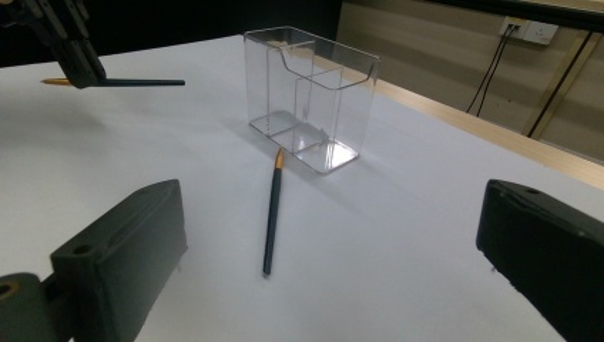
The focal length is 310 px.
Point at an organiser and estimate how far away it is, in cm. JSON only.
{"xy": [302, 124], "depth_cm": 27.9}
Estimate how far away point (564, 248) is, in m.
0.063
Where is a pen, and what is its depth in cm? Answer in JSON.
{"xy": [275, 188], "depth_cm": 26.0}
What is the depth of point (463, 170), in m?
0.309
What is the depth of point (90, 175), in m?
0.268
